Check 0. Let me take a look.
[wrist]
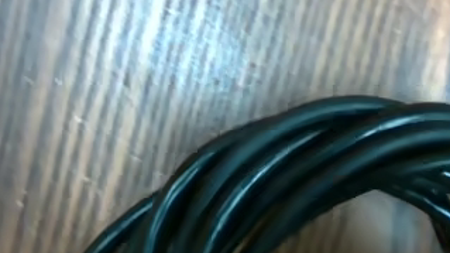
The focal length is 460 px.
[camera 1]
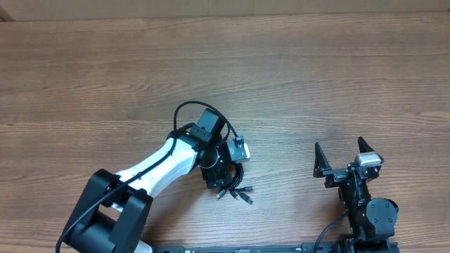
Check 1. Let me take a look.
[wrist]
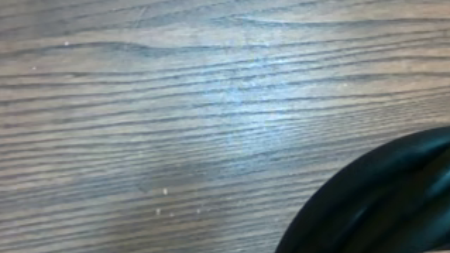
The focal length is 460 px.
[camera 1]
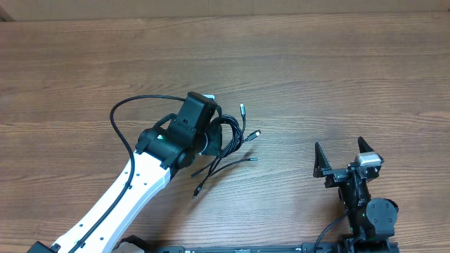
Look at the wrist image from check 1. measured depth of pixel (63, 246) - 23.6 centimetres
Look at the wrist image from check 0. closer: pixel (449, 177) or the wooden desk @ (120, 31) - pixel (449, 177)
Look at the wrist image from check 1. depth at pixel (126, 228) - 23.8 centimetres
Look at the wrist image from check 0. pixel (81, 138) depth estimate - 11.1 centimetres
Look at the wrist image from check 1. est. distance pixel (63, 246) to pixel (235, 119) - 10.6 centimetres
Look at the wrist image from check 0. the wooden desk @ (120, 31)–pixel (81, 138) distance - 2.6 centimetres
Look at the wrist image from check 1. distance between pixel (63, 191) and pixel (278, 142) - 11.1 centimetres
